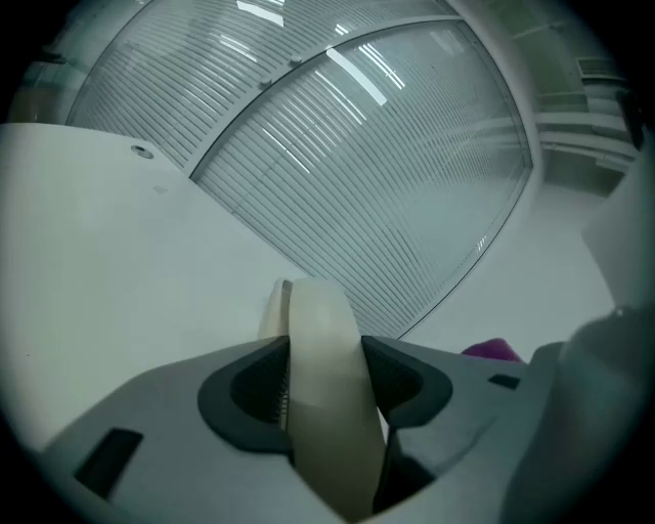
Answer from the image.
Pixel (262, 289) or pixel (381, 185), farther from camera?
pixel (381, 185)
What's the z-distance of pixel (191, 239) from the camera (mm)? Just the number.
224
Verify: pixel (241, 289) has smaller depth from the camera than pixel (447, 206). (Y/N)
Y
